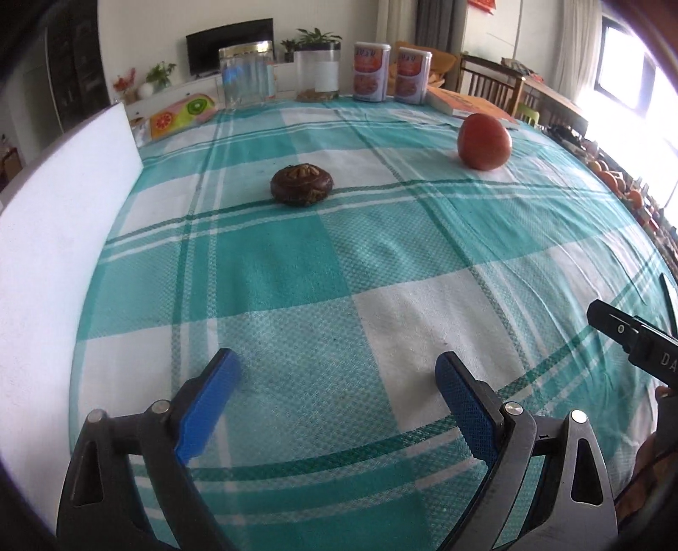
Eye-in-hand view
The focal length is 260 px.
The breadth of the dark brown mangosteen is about 47 mm.
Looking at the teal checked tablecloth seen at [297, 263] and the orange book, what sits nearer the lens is the teal checked tablecloth.
